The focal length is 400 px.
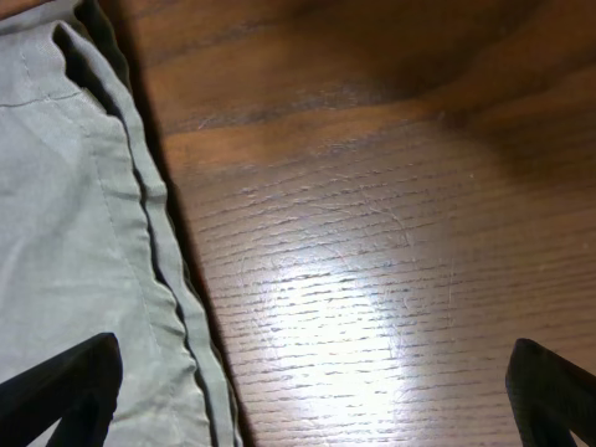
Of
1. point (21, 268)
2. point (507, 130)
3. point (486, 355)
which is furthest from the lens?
point (21, 268)

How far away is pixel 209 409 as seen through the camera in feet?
0.618

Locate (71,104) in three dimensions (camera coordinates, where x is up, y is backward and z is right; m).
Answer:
(0.046, -0.159, -0.088)

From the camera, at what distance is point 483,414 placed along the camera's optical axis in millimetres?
161

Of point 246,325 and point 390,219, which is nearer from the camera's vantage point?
point 390,219

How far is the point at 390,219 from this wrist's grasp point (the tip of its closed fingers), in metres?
0.070

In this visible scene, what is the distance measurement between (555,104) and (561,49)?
0.055ft

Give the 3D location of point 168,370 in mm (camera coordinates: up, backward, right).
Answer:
(-67, -186, -59)

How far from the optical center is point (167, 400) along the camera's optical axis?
7.54 inches

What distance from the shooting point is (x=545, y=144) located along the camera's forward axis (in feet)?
0.423

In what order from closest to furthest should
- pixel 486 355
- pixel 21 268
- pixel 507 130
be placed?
pixel 507 130 → pixel 486 355 → pixel 21 268

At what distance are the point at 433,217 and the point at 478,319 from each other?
4.4 centimetres

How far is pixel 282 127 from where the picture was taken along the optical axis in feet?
0.476

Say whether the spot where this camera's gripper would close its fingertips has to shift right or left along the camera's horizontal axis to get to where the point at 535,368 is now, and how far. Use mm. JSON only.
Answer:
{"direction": "right", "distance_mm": 47}

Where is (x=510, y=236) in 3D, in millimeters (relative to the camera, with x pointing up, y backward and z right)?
(-5, -139, 76)

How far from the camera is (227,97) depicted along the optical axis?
0.479 feet

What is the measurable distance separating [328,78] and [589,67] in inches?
3.21

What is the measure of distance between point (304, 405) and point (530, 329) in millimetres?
99

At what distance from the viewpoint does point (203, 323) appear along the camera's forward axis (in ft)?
0.576

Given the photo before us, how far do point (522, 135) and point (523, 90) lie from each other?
1.5cm

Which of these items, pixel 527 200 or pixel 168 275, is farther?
pixel 168 275

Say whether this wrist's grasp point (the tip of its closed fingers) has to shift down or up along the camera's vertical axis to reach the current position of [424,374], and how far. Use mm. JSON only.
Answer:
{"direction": "down", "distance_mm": 27}

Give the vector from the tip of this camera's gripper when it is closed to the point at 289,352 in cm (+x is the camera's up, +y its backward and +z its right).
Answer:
(-2.0, -7.7, -0.7)

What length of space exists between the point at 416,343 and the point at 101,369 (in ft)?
0.376

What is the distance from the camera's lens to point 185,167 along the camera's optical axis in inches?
6.19

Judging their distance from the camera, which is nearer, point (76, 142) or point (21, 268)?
point (76, 142)

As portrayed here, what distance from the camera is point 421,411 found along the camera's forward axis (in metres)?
0.167
